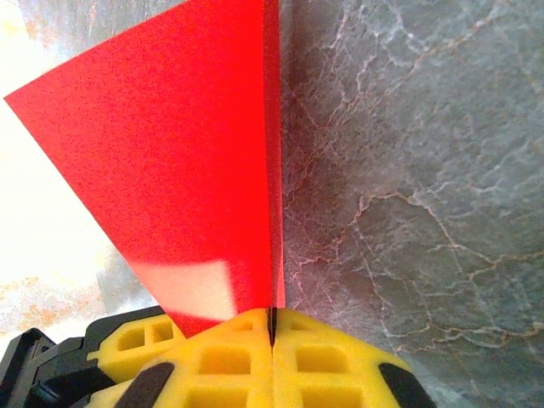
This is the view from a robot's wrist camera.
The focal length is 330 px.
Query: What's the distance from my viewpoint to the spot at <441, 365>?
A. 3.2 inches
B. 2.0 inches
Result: A
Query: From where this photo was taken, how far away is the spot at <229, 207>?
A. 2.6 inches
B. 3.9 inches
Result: B
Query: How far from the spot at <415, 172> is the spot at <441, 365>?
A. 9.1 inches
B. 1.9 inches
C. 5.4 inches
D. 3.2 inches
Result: B
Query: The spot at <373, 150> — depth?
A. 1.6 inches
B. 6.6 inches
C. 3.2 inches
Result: C
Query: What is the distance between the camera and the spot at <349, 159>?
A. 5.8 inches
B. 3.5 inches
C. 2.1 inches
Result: B
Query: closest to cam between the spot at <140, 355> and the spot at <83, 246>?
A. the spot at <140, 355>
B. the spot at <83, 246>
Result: A
